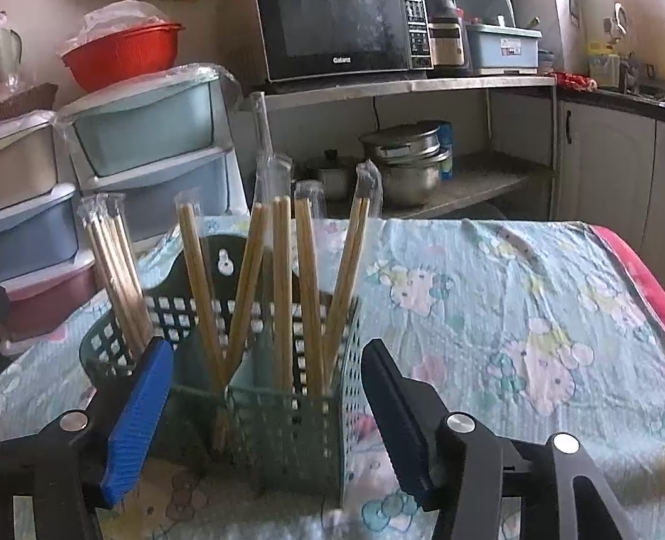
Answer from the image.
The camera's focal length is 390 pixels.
<question>Work out how far the point at (399, 349) is from the camera's viewpoint. Answer in m. Round it.</question>
<answer>Maybe 0.35 m.</answer>
<question>I'm trying to tell which is farther from the camera, the point at (181, 274) or the point at (367, 316).</question>
<answer>The point at (367, 316) lies farther out.</answer>
<question>What's the camera depth reading for the point at (170, 426)? Answer in m. Round it.</question>
<answer>Depth: 0.22 m.</answer>
<question>I'd like the distance from the camera to the point at (379, 463). Answer in m. Round it.</question>
<answer>Close to 0.25 m.</answer>
<question>Estimate depth: the point at (557, 438). Answer in m. Round it.</question>
<answer>Roughly 0.07 m.</answer>
<question>Roughly how far is the point at (170, 426) from the point at (36, 143) in the actual scene? Answer in m. Round it.</question>
<answer>My estimate is 0.69 m.</answer>
